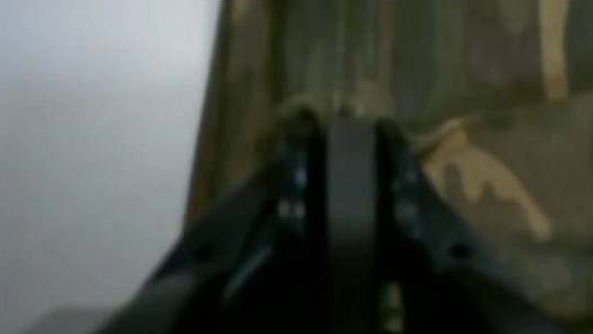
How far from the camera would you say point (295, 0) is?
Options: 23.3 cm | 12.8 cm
12.8 cm
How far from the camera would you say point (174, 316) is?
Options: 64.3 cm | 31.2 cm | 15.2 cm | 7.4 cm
7.4 cm
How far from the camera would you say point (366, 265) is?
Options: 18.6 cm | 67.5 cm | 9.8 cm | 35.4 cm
9.8 cm
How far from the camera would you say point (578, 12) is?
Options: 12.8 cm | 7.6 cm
12.8 cm
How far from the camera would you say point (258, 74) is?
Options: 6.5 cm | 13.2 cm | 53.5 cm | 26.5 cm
13.2 cm
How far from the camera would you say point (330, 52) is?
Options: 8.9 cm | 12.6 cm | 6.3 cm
12.6 cm
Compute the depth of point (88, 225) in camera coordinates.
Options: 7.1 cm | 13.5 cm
13.5 cm
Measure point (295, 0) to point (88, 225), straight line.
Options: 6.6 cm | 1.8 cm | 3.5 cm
6.6 cm
